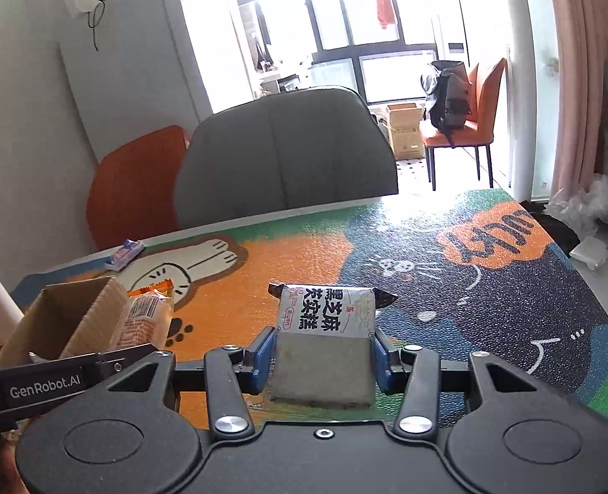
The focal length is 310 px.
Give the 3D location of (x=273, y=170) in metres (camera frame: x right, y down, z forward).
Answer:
(-0.067, -0.165, 0.659)

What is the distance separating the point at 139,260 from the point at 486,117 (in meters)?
1.720

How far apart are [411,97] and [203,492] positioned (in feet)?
10.665

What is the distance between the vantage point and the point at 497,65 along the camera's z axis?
1213 mm

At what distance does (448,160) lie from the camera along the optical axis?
85.31 inches

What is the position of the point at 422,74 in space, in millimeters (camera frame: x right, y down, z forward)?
(709, -1072, 1632)

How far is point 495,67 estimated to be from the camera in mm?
1222

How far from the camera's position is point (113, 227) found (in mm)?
874

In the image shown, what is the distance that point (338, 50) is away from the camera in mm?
2528

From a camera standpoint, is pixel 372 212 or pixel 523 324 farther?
pixel 372 212

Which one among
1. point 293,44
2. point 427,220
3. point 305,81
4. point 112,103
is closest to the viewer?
point 427,220

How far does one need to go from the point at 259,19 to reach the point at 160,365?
3.222 m

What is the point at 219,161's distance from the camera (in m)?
0.646

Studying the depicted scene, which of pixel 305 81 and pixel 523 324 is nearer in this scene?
pixel 523 324

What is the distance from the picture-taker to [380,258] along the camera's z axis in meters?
0.341

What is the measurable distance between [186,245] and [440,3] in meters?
2.997

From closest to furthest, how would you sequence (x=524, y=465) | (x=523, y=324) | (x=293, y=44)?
(x=524, y=465)
(x=523, y=324)
(x=293, y=44)

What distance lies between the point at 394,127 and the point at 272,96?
1931 mm

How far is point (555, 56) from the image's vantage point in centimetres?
98.7

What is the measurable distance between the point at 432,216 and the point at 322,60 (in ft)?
9.228

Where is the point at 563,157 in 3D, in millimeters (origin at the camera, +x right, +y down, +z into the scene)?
(1354, -492, 1185)

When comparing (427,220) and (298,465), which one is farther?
(427,220)

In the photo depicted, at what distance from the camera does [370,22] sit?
2.346m
